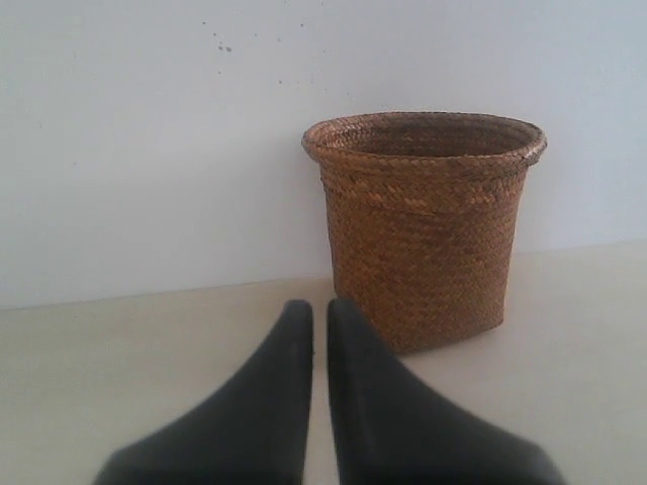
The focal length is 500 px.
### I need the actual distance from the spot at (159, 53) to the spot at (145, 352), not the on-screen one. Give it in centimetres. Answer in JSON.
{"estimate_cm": 34.1}

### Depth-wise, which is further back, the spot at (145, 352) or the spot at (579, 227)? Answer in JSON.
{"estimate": "spot at (579, 227)"}

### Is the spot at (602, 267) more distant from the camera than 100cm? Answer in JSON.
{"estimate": false}

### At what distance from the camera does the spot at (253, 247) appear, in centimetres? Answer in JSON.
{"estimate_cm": 68.9}

